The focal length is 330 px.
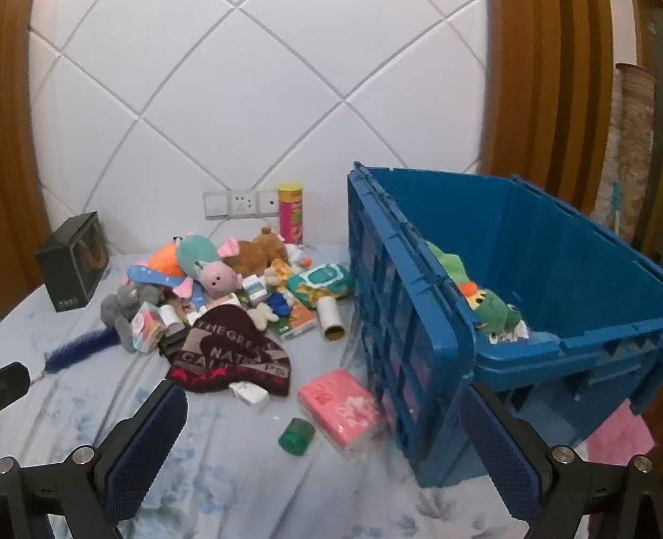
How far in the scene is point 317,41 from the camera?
75.3 centimetres

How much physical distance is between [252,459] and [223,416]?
95mm

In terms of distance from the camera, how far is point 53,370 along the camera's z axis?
488 mm

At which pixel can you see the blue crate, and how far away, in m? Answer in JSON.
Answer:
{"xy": [571, 296], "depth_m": 0.485}

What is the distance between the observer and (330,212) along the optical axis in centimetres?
100.0

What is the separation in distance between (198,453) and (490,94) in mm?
1110

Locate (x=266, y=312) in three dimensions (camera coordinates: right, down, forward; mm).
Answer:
(-129, 84, 639)

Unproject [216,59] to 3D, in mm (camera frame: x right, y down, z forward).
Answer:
(-312, -586, 742)

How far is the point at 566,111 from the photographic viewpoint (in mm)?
744

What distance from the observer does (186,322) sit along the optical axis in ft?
2.083

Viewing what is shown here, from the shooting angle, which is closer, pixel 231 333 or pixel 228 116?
pixel 231 333

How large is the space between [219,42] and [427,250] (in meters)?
0.839

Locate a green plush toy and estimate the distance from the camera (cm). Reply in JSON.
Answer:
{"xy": [491, 311], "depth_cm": 43.1}

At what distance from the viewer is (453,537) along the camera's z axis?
294mm

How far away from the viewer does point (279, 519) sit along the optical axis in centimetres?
32.5

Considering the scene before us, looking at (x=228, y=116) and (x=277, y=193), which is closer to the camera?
(x=228, y=116)

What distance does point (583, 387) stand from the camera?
0.725 feet

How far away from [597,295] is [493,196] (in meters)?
0.370

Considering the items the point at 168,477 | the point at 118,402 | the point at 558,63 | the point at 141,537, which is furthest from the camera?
the point at 558,63
